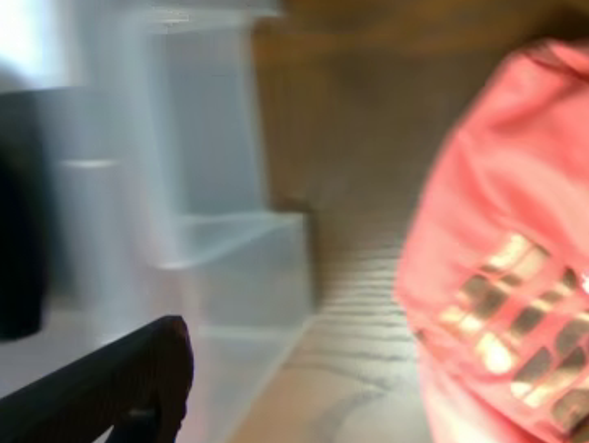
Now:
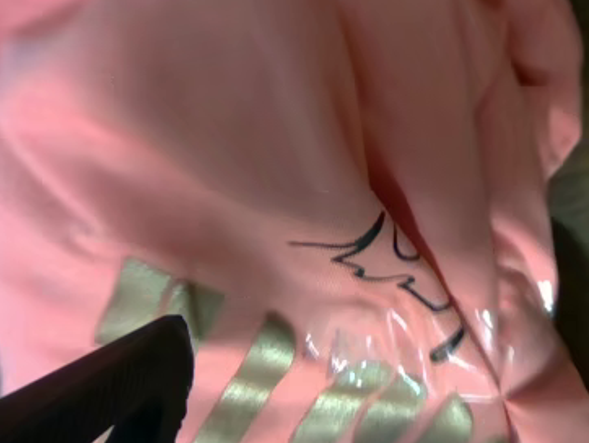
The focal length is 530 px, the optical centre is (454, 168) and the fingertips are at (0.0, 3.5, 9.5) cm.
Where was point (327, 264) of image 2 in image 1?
out of view
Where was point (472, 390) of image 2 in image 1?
out of view
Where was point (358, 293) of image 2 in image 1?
out of view
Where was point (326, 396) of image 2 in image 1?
[583, 313]
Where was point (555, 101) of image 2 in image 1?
out of view
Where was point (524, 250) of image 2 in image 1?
out of view
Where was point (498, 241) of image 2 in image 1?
out of view
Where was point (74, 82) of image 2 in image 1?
[526, 154]
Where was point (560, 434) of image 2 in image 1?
out of view
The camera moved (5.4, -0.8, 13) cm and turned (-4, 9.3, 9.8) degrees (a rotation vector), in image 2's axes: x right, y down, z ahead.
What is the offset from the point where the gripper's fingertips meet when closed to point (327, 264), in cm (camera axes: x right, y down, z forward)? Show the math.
Same point in image 1: out of view, so can't triangulate
Depth ~ 9.5 cm
Right of the camera = (x - centre x) * depth / focal length = (327 - 454) * 9.5 / 530 = -2.3 cm
Down from the camera = (y - centre y) * depth / focal length = (264 - 168) * 9.5 / 530 = 1.7 cm
From the fingertips = (right, down, depth) - fingertips = (-2.3, 1.7, 9.5) - (0.0, 3.5, 9.5) = (-2.3, -1.8, 0.0) cm
Between the fingers? maybe
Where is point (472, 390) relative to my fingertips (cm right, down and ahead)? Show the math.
Same point in image 1: out of view, so can't triangulate
Depth ~ 10.6 cm
Right of the camera = (x - centre x) * depth / focal length = (472 - 454) * 10.6 / 530 = 0.4 cm
Down from the camera = (y - centre y) * depth / focal length = (390 - 168) * 10.6 / 530 = 4.4 cm
From the fingertips = (right, down, depth) - fingertips = (0.4, 4.4, 10.6) - (0.0, 3.5, 9.5) = (0.4, 0.9, 1.1) cm
Between the fingers? maybe
